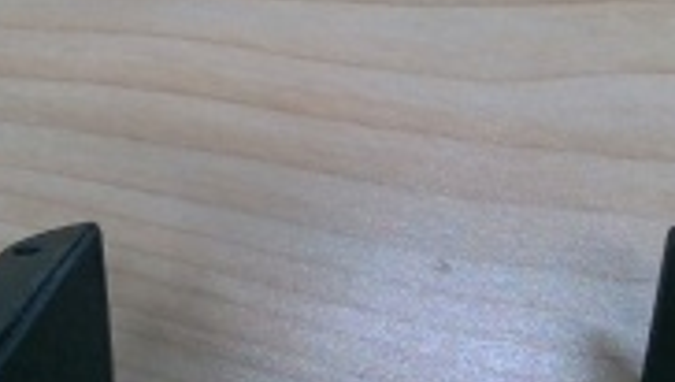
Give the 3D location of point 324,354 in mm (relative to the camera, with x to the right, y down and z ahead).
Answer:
(-2, 21, 104)

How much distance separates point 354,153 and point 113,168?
0.036m

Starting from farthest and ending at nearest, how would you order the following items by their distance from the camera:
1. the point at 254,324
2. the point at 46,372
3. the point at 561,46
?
the point at 561,46 > the point at 254,324 > the point at 46,372

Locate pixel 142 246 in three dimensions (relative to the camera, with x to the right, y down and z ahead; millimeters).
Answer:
(-27, 8, 112)

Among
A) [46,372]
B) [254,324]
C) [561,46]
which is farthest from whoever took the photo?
[561,46]

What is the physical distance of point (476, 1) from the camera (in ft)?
0.454

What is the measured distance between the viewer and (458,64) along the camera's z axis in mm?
131

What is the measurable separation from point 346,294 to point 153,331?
1.03 inches

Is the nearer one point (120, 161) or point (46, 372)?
point (46, 372)

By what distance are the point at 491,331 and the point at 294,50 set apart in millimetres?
56

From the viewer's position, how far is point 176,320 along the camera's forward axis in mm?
106

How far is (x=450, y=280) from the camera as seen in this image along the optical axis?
11.0 cm

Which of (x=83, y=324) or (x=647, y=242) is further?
(x=647, y=242)

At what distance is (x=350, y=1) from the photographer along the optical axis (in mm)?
138

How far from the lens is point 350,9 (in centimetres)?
13.7

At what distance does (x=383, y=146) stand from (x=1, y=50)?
0.064 metres

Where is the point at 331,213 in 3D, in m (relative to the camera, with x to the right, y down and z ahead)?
(-0.001, 0.003, 0.115)

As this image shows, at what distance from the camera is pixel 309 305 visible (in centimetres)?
10.7

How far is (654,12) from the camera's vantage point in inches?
5.44

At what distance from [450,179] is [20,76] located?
0.227 feet

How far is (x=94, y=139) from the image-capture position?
12.1cm

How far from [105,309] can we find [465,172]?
0.186 feet

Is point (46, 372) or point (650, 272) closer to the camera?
point (46, 372)
